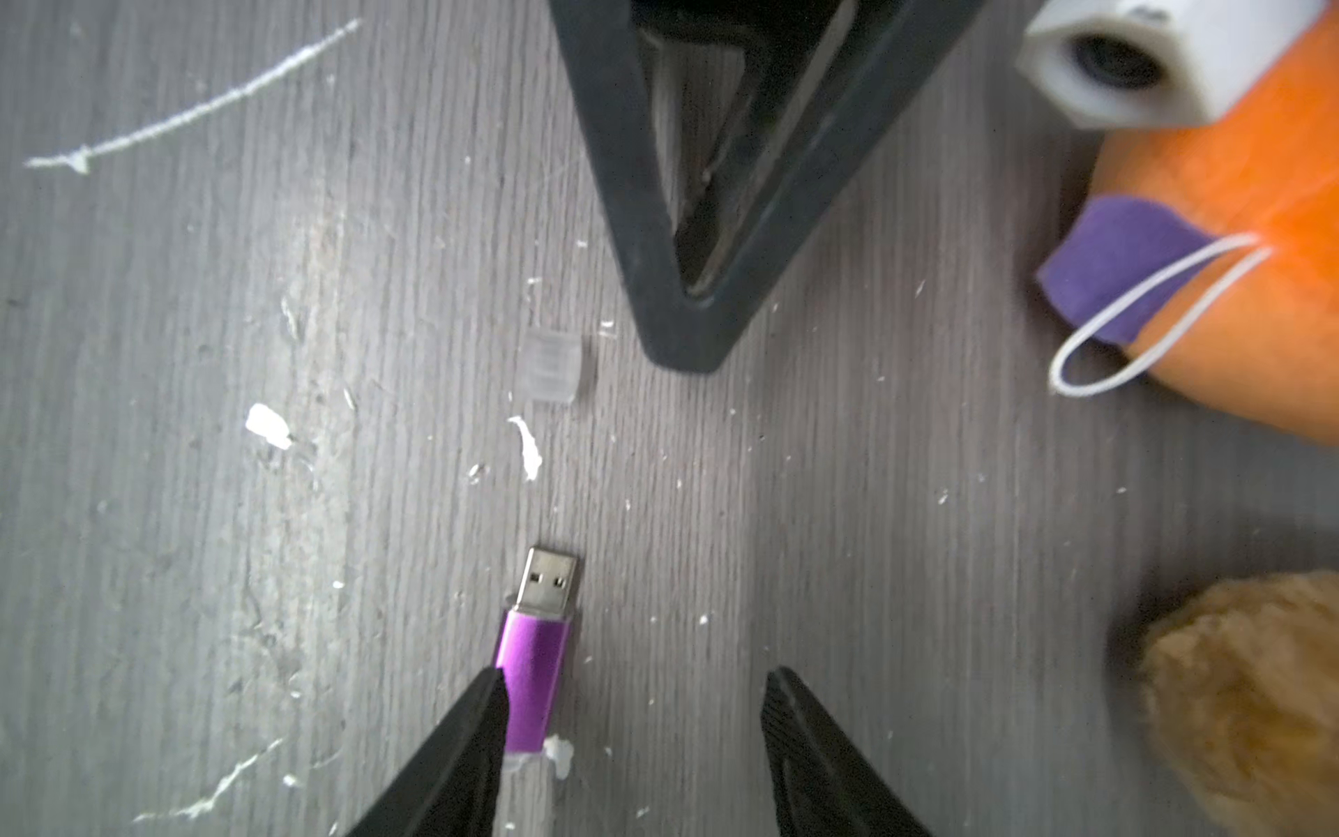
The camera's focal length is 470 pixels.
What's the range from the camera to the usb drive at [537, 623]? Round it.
Approximately 11 centimetres
